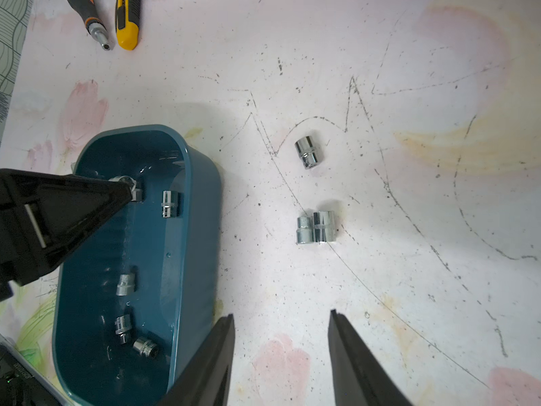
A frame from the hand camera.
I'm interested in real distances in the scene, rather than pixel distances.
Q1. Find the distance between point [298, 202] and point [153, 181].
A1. approx. 19.5 centimetres

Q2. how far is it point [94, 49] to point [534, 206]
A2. approx. 57.9 centimetres

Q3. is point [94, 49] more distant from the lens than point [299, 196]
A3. yes

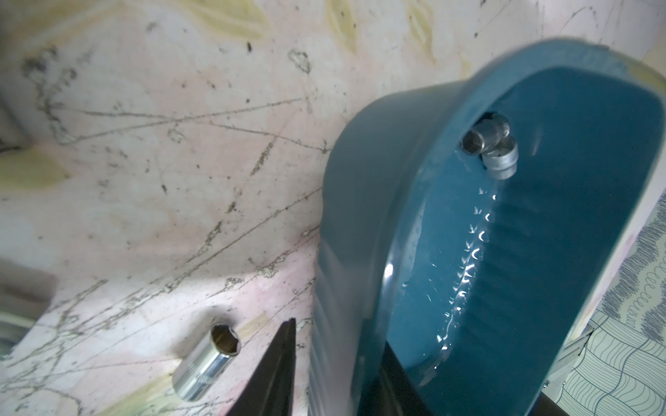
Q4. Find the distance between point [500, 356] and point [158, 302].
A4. approx. 22.3 centimetres

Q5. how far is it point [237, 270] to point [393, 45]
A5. approx. 12.1 centimetres

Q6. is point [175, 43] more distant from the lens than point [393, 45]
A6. no

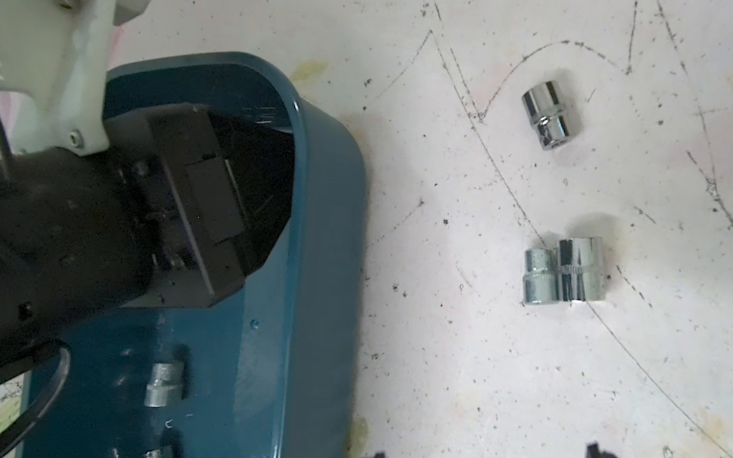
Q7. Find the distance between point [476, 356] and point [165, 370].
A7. approx. 18.9 centimetres

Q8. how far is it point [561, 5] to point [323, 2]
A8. approx. 14.4 centimetres

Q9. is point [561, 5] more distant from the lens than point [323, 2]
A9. no

